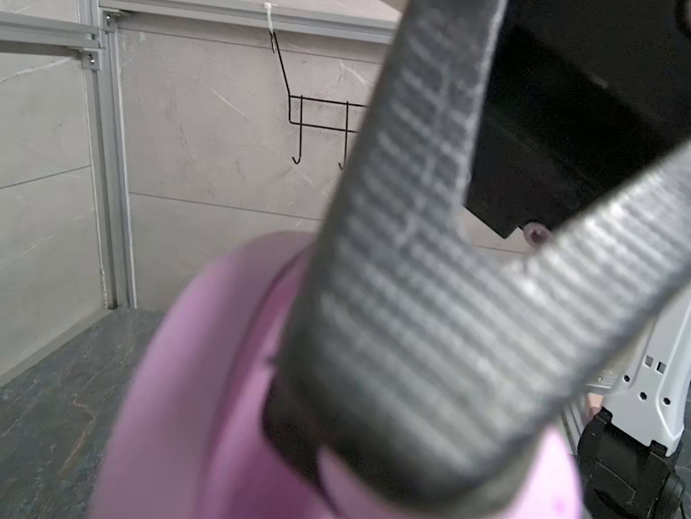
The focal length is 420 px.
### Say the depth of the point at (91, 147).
74.5 cm

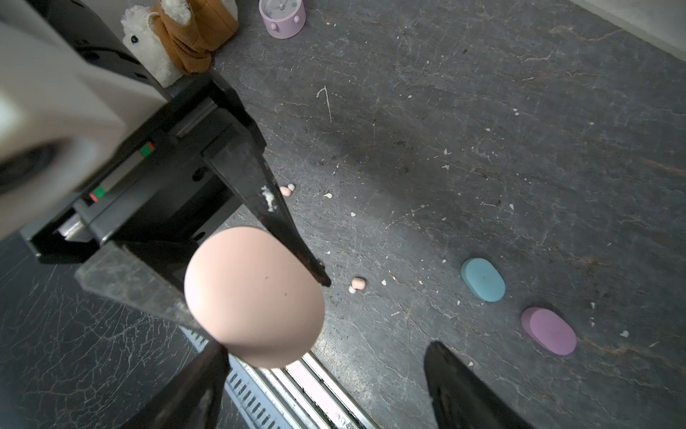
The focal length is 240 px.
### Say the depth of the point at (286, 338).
9.9 cm

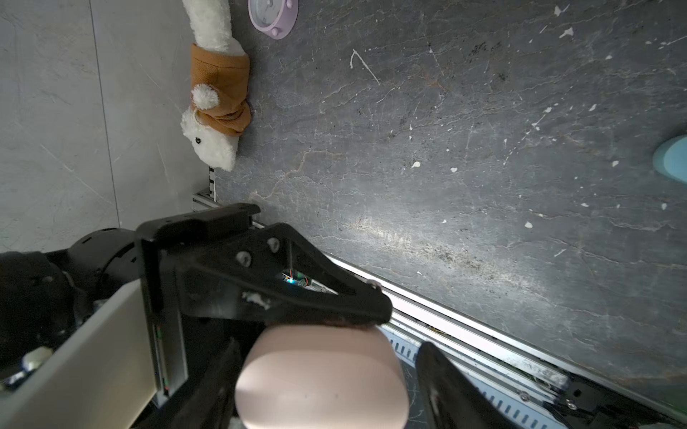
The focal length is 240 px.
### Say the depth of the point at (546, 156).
28.9 cm

